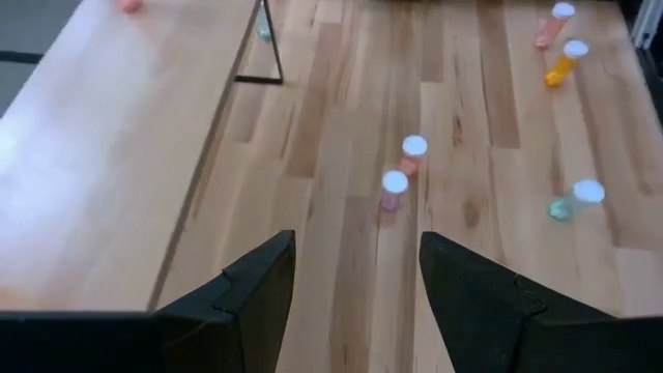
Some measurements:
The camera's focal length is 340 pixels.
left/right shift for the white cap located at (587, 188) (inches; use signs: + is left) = -10
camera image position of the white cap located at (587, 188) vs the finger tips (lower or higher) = higher
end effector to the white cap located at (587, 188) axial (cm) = 23
